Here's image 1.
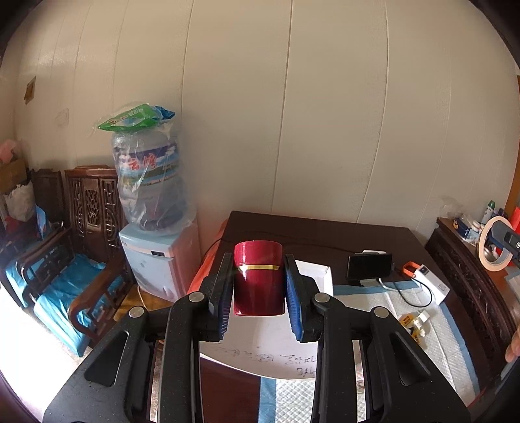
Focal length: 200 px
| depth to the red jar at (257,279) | 10 cm |
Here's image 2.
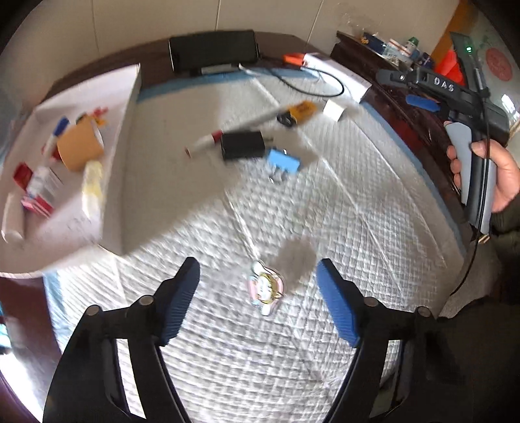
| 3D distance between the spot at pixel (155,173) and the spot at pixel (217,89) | 17 cm |
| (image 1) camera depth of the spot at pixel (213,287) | 8 cm |
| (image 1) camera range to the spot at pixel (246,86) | 61 cm |
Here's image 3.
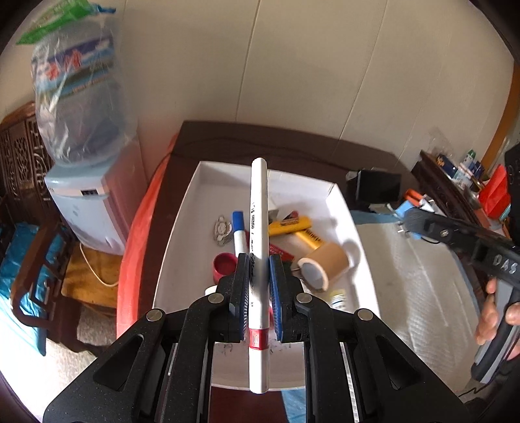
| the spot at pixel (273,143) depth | 49 cm |
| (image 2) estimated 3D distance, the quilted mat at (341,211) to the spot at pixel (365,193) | 5 cm |
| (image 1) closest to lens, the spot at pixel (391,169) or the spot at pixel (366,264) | The spot at pixel (366,264) |
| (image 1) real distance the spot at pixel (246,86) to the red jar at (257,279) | 70 cm |
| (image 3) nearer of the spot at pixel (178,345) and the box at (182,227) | The spot at pixel (178,345) |
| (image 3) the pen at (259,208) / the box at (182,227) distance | 15 cm |
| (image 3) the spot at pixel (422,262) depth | 31 cm |
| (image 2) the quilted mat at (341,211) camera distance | 19 cm |
